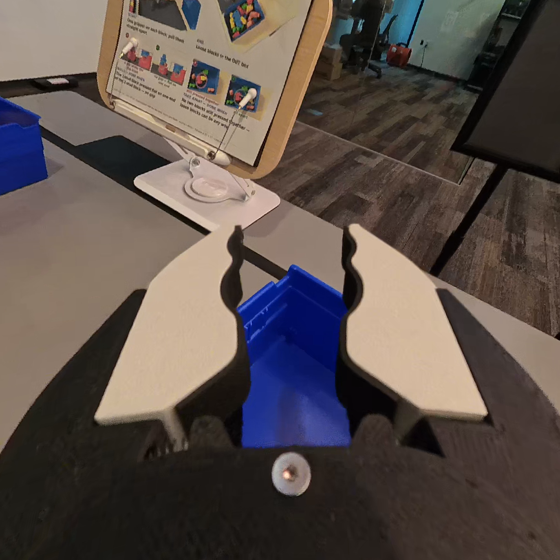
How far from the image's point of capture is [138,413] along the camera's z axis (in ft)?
0.22

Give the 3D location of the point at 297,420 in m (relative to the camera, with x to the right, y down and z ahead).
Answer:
(0.018, 0.133, 0.338)

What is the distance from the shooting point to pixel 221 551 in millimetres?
47

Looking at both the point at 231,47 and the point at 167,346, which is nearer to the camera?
the point at 167,346

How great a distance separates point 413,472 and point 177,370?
0.05 meters

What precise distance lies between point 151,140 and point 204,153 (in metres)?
0.37

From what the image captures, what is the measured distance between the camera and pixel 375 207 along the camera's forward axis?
6.645ft

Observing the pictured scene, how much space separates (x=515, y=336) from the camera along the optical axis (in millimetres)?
461

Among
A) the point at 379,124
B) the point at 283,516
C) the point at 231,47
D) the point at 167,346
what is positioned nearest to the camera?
the point at 283,516

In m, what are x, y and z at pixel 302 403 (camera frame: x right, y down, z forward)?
(0.023, 0.122, 0.350)

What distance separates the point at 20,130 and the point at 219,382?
0.58 metres

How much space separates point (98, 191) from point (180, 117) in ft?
0.70

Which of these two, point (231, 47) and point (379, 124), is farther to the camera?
point (379, 124)

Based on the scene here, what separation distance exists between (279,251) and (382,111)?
3846 mm

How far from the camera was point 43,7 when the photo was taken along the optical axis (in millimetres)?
2315

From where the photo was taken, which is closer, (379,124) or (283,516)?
(283,516)

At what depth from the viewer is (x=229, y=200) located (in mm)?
573

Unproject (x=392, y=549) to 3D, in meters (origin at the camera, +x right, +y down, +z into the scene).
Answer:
(0.015, 0.035, 0.047)

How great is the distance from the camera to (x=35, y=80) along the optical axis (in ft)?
8.11

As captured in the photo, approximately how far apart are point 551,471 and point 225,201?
0.56 m

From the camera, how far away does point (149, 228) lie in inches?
19.62

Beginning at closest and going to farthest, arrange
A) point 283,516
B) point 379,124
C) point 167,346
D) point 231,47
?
point 283,516 < point 167,346 < point 231,47 < point 379,124

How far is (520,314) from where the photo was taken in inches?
60.39
